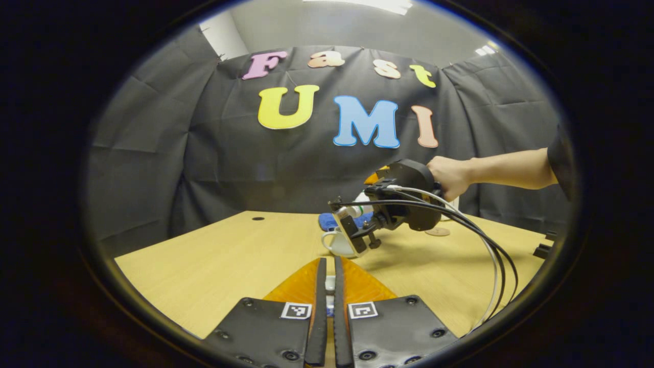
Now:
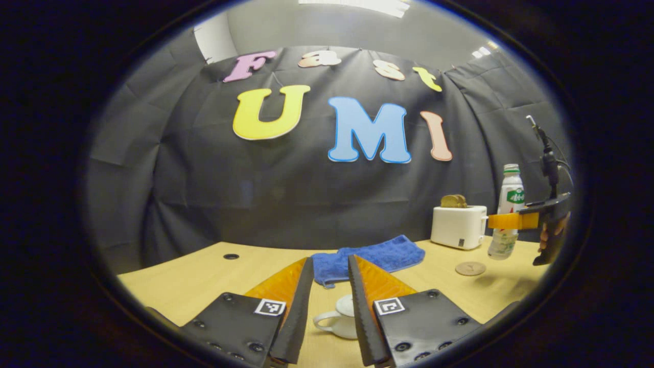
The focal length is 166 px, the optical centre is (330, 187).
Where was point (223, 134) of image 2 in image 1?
[249, 124]
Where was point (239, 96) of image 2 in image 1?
[260, 93]
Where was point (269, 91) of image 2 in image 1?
[285, 89]
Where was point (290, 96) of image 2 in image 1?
[303, 95]
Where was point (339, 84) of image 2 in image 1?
[342, 83]
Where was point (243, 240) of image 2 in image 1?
[265, 208]
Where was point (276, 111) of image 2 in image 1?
[293, 106]
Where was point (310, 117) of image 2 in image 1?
[319, 111]
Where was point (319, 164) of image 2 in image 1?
[326, 148]
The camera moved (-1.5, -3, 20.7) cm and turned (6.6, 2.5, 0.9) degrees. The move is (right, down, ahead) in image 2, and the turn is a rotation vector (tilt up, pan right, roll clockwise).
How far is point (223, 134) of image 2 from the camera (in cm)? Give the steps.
Same point in image 1: (249, 124)
Lens distortion: too large to triangulate
Depth ≈ 55.9 cm
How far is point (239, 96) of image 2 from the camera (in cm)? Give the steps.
Same point in image 1: (260, 93)
Lens distortion: too large to triangulate
Depth ≈ 58.7 cm
